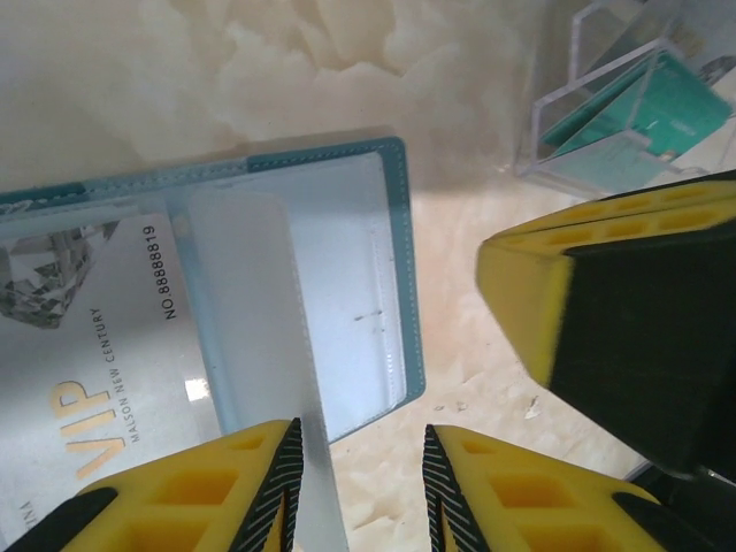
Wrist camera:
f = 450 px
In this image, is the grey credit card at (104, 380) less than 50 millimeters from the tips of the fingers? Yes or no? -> No
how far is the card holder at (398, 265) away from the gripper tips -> 84 millimeters.
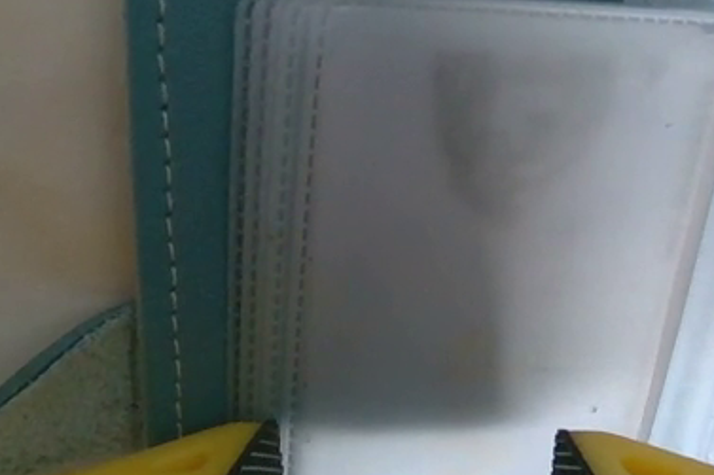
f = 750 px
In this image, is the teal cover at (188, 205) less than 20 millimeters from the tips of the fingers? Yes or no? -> No
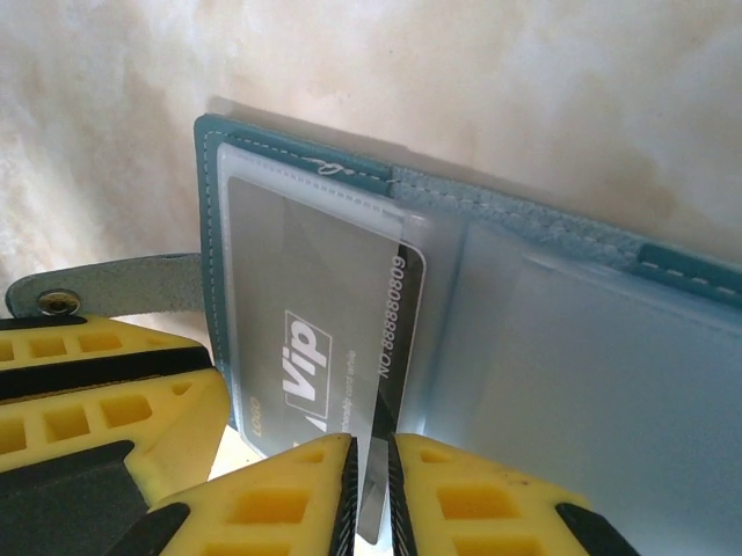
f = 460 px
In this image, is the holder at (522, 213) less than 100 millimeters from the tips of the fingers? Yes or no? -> Yes
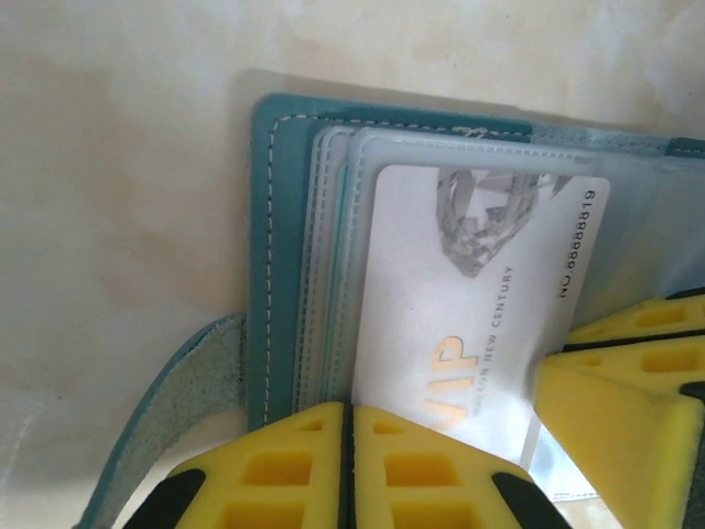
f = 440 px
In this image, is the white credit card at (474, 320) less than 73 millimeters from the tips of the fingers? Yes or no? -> Yes
